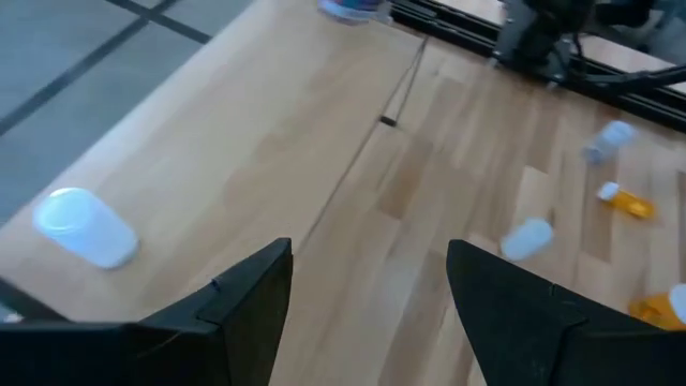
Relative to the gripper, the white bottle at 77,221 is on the left.
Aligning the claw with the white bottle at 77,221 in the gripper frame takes 6.4 inches left and 1.0 inches down.
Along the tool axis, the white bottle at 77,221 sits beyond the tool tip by 3.2 inches.
